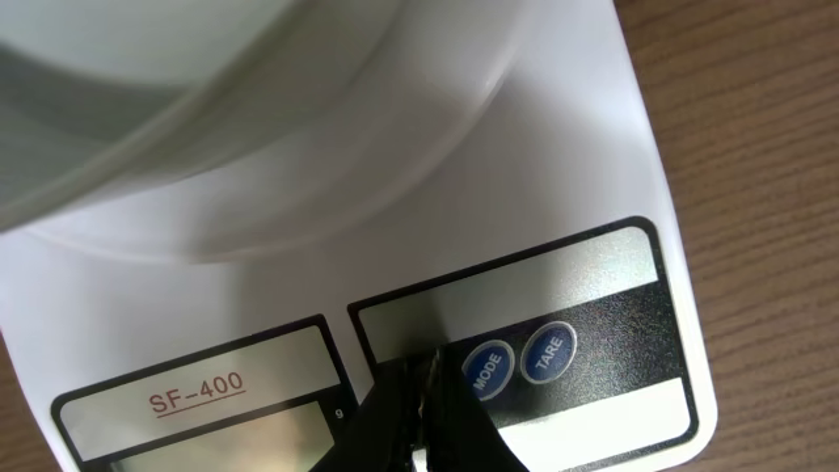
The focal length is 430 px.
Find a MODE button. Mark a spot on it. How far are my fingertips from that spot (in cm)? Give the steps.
Where the fingertips would meet: pixel (418, 387), depth ≈ 9.5 cm
MODE button: pixel (485, 367), depth ≈ 9.5 cm
Forward = object depth − fingertip depth = 9.5 − 9.5 = 0.0 cm
Right of the fingertips ≈ 1.5 cm
Down from the fingertips ≈ -0.5 cm
Total distance = √(forward² + right² + down²) = √(0.0² + 1.5² + (-0.5)²) = 1.6 cm
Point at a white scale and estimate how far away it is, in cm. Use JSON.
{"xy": [395, 236], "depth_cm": 9.1}
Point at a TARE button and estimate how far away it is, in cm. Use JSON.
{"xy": [549, 353], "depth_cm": 9.4}
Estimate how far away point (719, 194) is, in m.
0.110
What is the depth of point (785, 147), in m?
0.109
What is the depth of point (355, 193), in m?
0.088
